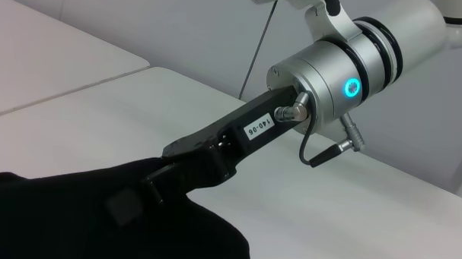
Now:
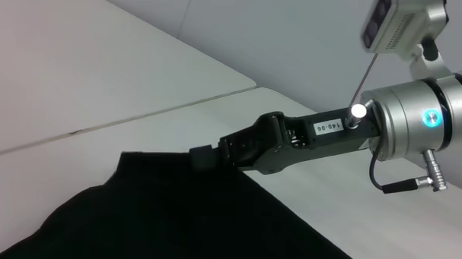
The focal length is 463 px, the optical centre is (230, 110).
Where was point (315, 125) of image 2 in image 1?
moved
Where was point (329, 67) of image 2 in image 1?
[223, 42]
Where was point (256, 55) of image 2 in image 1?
[148, 33]
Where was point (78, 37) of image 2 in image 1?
out of view
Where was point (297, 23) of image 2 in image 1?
out of view
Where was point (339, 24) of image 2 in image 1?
out of view
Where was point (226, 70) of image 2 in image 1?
[116, 51]
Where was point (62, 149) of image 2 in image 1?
out of view
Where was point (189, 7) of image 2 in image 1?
out of view
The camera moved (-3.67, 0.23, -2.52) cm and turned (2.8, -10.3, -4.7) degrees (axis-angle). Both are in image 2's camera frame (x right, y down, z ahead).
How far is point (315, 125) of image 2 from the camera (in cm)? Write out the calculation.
In image 1: it moved, so can't triangulate
Depth by eye: about 37.7 cm
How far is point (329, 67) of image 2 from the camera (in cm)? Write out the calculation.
In image 1: (223, 42)
Lens distortion: small
Without the rotation = (223, 42) rotated by (-2.8, 10.3, 4.7) degrees = (311, 67)
Parallax in x = 311 - 329 = -18 px
Pixels from centre = 311 - 230 = 81 px
Depth = (focal length * move right - pixels from centre * move ahead) / parallax = (463 * (-3.67) - 81 * (-2.52)) / (-18) = (-1699.21 - (-204.12)) / (-18) = -1495.09 / (-18) = 83.1 cm
